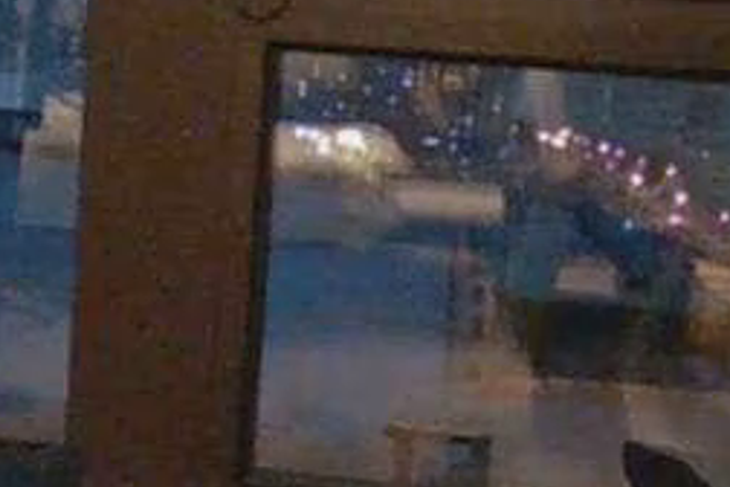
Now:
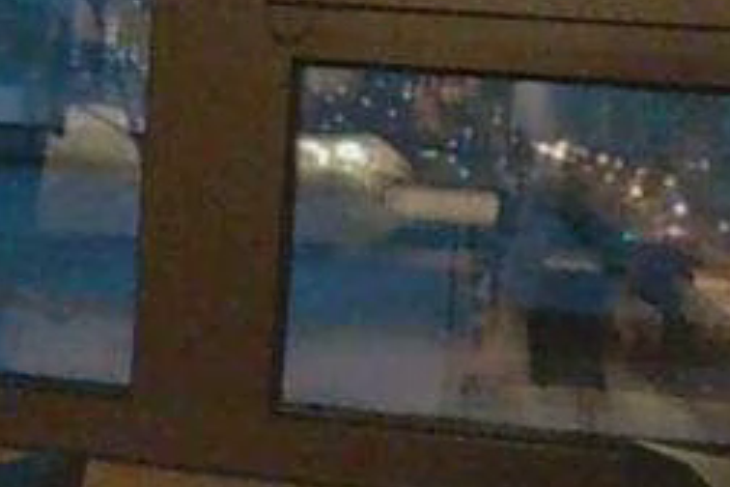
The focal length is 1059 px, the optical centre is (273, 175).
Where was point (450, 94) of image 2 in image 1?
[452, 82]
